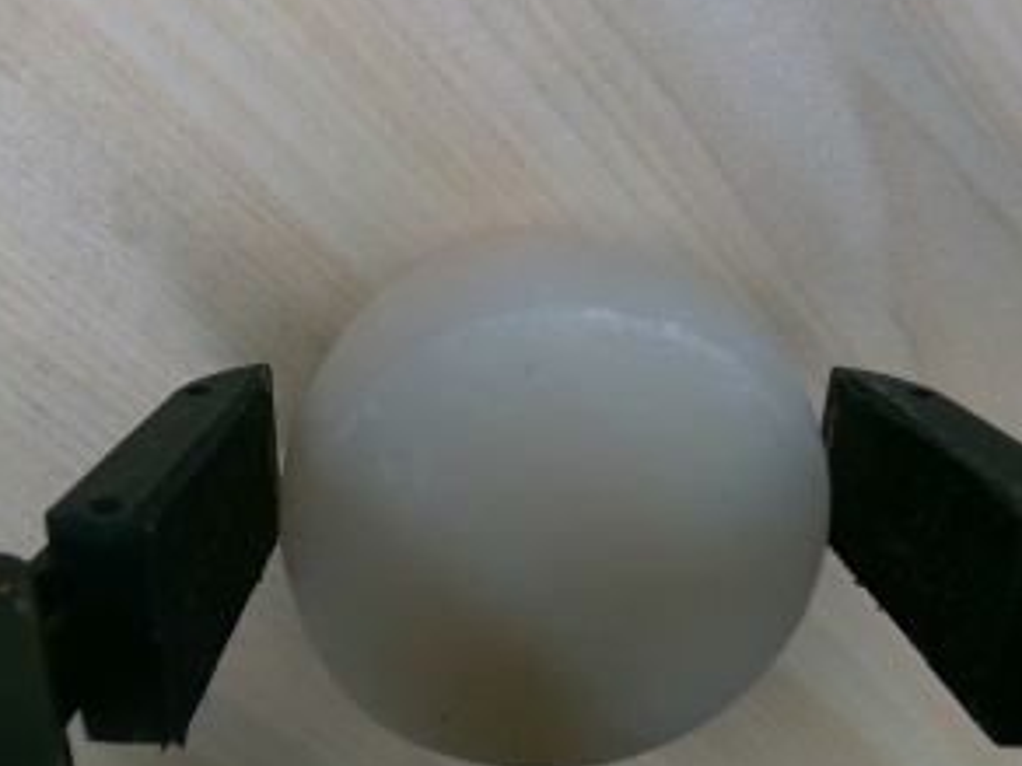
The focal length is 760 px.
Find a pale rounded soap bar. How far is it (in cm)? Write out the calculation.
Pixel: (558, 494)
Opposite edges: (297, 422), (809, 593)
Size in pixels = √((809 − 297)² + (593 − 422)²) = 540 px
True size ≈ 5.7 cm
Distance from the camera = focal length × true size / size in pixels = 760 × 5.7 / 540 = 8.0 cm
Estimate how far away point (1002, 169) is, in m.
0.11
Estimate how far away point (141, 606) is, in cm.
6.3
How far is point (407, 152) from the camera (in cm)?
10.5
